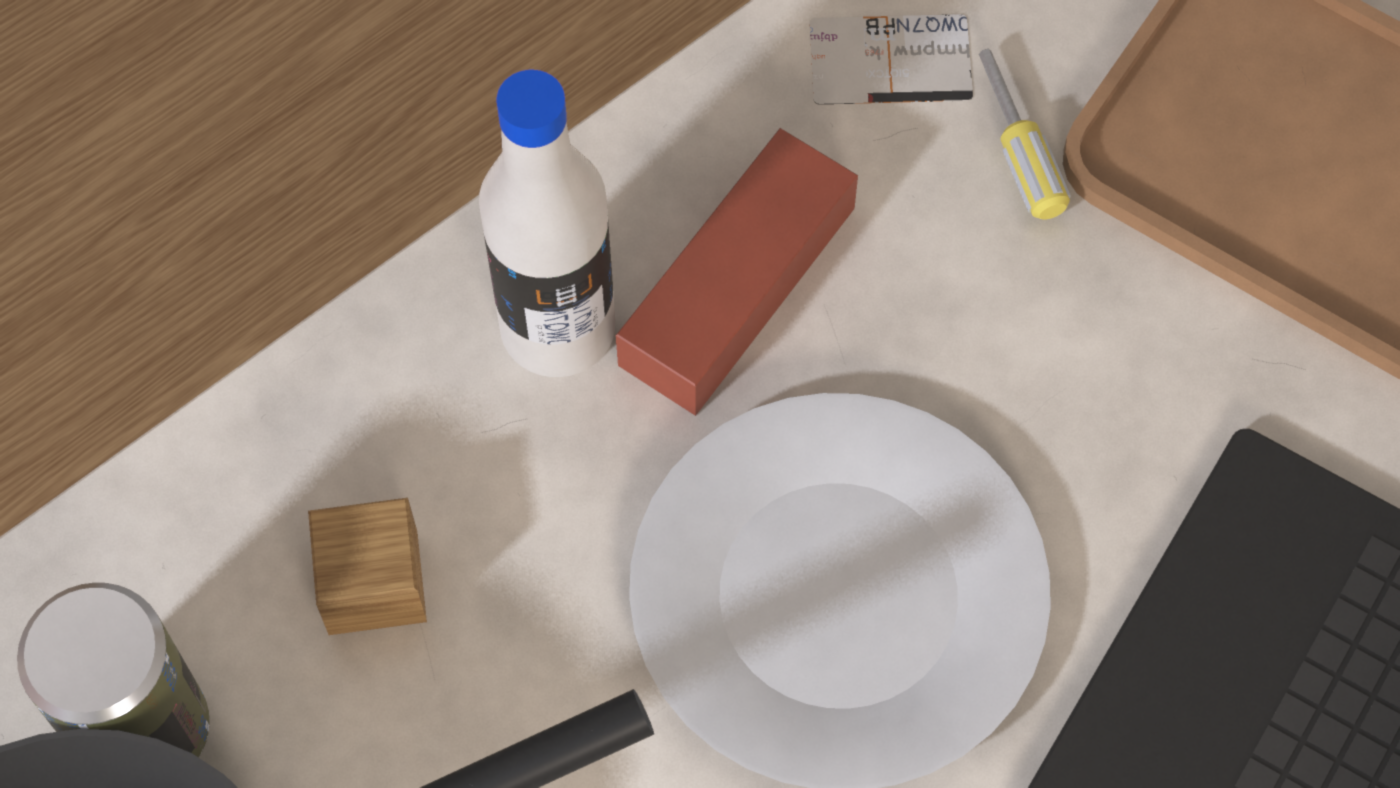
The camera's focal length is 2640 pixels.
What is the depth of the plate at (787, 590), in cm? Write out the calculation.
True size ≈ 20.5 cm
Edge pixels: (630, 590), (1049, 590)
Size in the image = 1049 - 630 = 419 px
Distance from the camera = focal length × true size / size in the image = 2640 × 20.5 / 419 = 129.2 cm
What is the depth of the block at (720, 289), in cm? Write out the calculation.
True size ≈ 15.1 cm
Edge pixels: (648, 385), (824, 155)
Size in the image = √((824 - 648)² + (385 - 155)²) = 290 px
Distance from the camera = focal length × true size / size in the image = 2640 × 15.1 / 290 = 137.5 cm
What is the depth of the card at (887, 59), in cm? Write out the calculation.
True size ≈ 8.6 cm
Edge pixels: (812, 61), (969, 57)
Size in the image = √((969 - 812)² + (61 - 57)²) = 157 px
Distance from the camera = focal length × true size / size in the image = 2640 × 8.6 / 157 = 144.6 cm
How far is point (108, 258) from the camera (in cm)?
217.3
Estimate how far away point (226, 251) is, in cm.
217.6
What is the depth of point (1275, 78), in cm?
142.7
